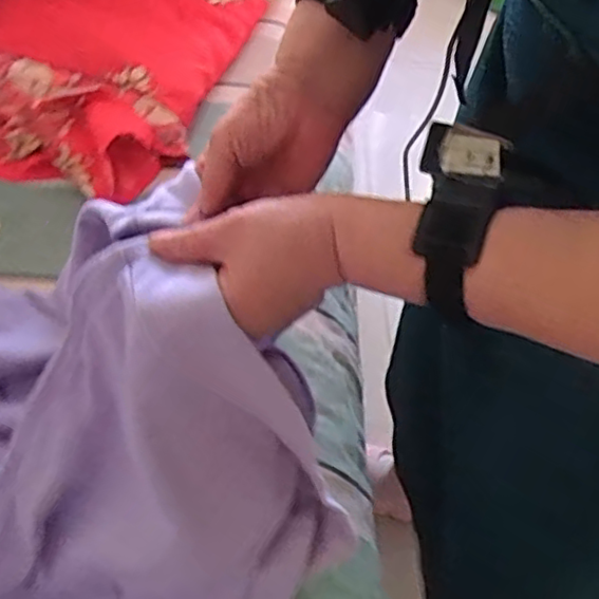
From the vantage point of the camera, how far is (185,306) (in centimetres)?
38.5

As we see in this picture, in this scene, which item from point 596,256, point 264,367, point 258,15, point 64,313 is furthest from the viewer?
point 258,15

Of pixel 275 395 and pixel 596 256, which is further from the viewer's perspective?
pixel 275 395

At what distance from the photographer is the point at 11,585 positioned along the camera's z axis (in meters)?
0.470

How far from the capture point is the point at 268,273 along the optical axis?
1.224 ft

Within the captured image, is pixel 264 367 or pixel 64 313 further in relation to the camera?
pixel 64 313

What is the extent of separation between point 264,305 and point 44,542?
0.798 ft

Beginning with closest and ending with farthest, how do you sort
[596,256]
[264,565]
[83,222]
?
[596,256] → [264,565] → [83,222]

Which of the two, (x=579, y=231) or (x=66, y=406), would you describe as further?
(x=66, y=406)

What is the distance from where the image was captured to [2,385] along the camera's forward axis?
22.32 inches

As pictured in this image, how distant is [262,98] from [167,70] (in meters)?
0.431

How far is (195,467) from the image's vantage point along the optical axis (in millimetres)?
419

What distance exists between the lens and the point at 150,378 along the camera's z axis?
0.396m

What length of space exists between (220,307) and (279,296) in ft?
0.112

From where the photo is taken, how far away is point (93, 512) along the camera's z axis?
1.548 feet

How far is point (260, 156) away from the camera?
1.415 ft

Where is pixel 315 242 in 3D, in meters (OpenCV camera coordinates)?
(0.009, -0.033, 0.371)

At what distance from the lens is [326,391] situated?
0.640 meters

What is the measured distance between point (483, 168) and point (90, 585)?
37.4 centimetres

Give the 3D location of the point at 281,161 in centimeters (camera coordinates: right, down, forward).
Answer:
(-1.2, -9.4, 44.4)

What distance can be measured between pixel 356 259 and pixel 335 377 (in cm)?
31.7

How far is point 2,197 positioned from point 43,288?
0.497 feet

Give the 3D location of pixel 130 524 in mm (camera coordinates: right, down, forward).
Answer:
(-114, 150, 466)
